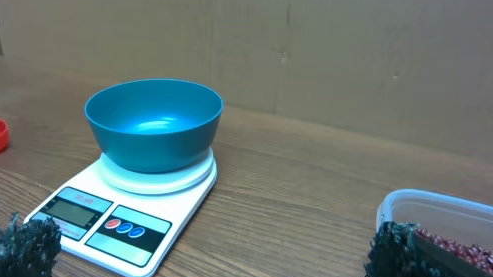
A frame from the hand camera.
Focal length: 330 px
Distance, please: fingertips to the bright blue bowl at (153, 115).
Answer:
397 mm.
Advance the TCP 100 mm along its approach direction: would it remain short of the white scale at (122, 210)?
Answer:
Yes.
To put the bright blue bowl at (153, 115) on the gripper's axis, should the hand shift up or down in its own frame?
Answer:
Down.
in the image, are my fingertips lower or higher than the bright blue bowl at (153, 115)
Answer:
Lower.
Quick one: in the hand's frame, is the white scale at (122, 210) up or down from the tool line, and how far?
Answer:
Down by 159 mm.
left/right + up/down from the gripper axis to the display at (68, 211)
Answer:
Left by 159 mm, down by 159 mm.
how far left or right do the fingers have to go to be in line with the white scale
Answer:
Left by 103 mm.
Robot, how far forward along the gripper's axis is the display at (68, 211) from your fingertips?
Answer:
196 mm.
